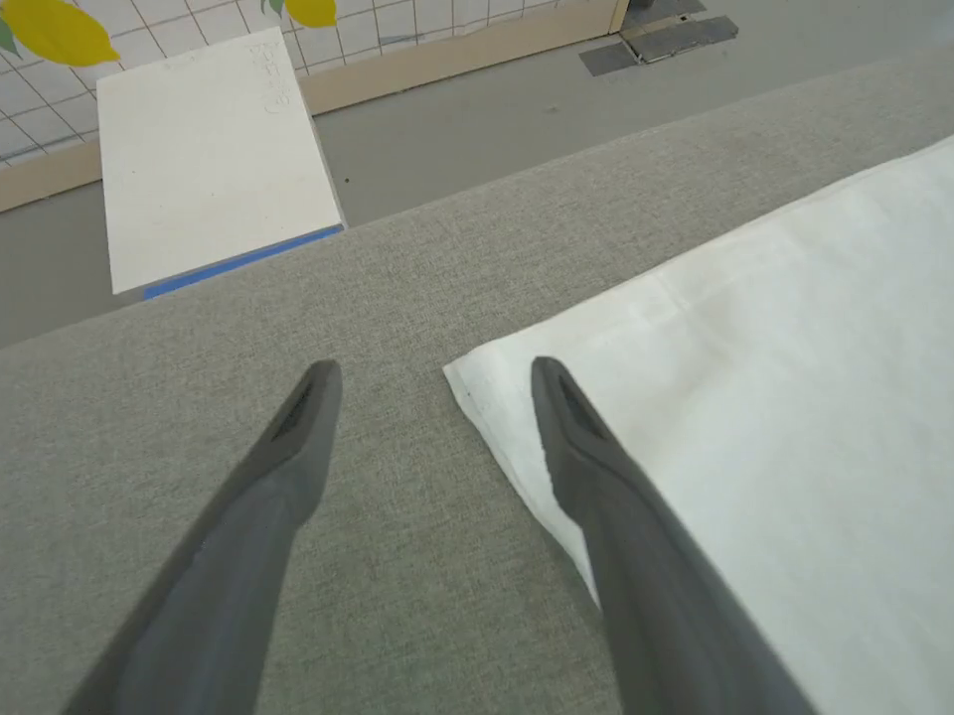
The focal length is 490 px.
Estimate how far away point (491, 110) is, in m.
0.689
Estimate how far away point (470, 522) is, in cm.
15.0
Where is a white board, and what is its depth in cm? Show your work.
Pixel: (215, 150)
Edges: (104, 195), (313, 126)
Span in pixels = √((313 - 104)² + (195 - 126)²) = 220 px
Actual span ≈ 22.7 cm
Distance from the camera = focal length · actual span / span in pixels = 490 · 22.7 / 220 = 50.6 cm
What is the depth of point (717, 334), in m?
0.165
